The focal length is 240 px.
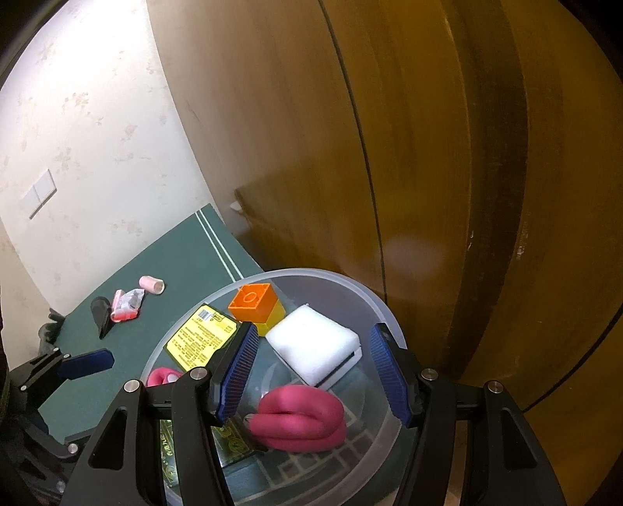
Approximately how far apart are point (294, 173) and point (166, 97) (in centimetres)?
70.4

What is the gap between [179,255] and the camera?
43.0 centimetres

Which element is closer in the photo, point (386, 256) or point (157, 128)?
point (386, 256)

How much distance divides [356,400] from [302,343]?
0.058m

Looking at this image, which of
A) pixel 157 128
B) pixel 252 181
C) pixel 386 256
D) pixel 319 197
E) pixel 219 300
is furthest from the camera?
pixel 157 128

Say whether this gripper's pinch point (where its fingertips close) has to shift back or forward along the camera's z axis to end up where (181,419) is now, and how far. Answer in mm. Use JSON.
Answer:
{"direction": "back", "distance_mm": 79}

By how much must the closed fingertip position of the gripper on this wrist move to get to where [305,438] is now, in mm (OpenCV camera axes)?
(-4, 64, -19)

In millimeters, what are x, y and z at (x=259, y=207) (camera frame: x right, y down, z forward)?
(-73, -78, 344)

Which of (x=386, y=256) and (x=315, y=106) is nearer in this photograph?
(x=315, y=106)

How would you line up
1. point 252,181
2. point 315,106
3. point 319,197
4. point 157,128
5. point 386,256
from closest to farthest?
point 315,106
point 386,256
point 319,197
point 252,181
point 157,128

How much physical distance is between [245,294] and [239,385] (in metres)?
0.133

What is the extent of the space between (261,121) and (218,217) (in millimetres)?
324

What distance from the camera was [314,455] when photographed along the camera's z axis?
4.81 inches

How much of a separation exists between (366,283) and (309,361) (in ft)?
0.266

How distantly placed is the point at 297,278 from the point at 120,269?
0.523 m

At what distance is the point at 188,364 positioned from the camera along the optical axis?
167mm

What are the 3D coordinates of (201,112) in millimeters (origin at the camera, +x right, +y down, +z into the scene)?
(-192, -263, 338)

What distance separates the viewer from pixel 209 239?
17.41 inches

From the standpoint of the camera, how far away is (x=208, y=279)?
1.146ft

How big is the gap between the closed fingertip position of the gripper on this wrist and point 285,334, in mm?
55

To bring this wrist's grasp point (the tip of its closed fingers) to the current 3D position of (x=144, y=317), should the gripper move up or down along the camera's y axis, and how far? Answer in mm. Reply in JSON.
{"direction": "down", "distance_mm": 55}

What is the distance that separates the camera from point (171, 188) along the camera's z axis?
26.53 inches

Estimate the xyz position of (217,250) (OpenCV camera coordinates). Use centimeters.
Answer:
(-16.1, -1.8, 40.4)

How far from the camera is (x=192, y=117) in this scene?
416mm

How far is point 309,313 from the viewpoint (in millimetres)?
185

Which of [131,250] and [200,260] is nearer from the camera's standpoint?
[200,260]

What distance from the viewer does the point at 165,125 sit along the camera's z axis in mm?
576
